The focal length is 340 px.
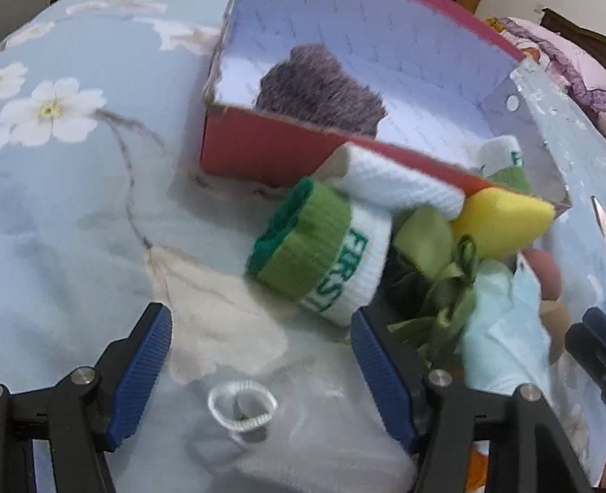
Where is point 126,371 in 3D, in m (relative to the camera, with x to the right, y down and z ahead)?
(-0.044, 0.033, 0.072)

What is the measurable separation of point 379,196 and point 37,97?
0.656 ft

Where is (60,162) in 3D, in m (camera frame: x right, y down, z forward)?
(-0.116, -0.039, 0.126)

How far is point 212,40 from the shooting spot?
0.677 feet

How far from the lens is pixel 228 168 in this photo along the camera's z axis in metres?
0.159

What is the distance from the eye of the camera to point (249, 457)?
4.39 inches

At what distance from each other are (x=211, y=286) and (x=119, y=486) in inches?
3.57

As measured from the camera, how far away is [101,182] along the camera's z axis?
131mm

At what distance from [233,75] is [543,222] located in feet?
0.727

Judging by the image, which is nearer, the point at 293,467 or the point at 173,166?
the point at 293,467

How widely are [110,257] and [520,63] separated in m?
0.374

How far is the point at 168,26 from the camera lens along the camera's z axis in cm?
19.9

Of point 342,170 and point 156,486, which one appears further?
point 342,170

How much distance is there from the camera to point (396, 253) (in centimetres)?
14.5

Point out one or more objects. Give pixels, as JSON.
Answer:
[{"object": "clear bag", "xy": [245, 411]}]

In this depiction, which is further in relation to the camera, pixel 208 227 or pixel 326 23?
pixel 326 23

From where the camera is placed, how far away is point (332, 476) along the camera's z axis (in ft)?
0.384

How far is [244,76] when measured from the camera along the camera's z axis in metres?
0.201
